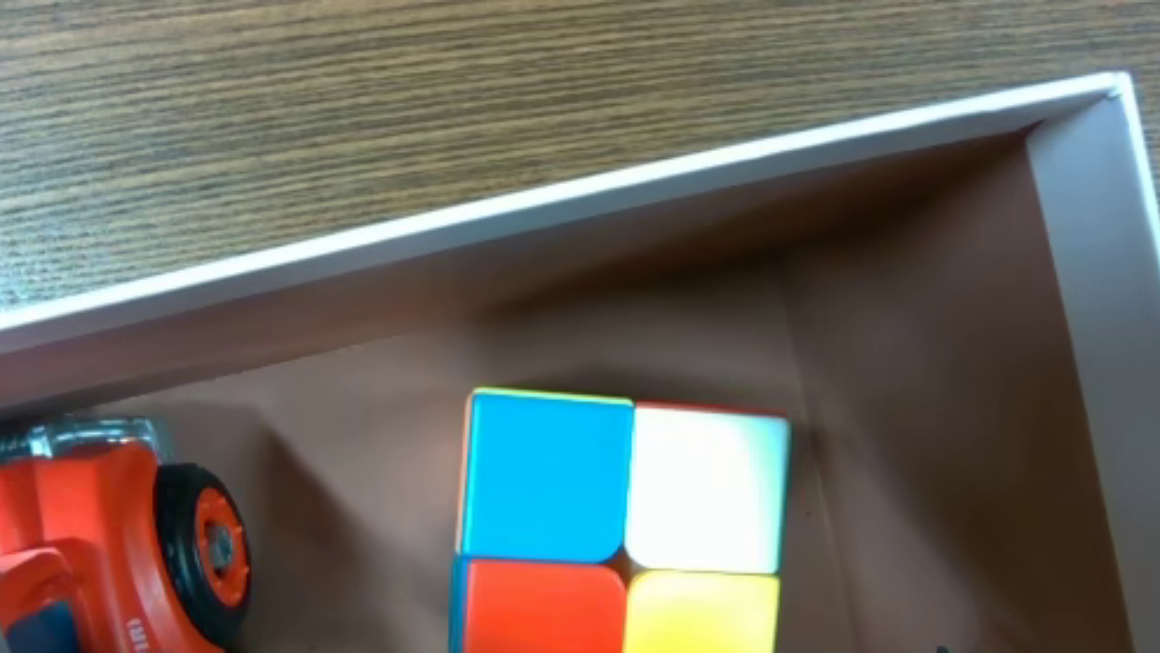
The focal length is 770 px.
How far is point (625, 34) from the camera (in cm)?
16.5
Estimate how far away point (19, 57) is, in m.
0.151
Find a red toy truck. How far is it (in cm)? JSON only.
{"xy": [31, 555], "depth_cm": 10.9}
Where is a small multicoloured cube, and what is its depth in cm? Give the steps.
Pixel: (616, 567)
Edge pixels: (457, 553), (778, 578)
Span in pixels = √((778 - 457)² + (578 - 553)²) = 322 px
Actual span ≈ 5.0 cm
Distance from the camera = focal length × actual span / span in pixels = 770 × 5.0 / 322 = 12.0 cm
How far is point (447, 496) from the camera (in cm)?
16.3
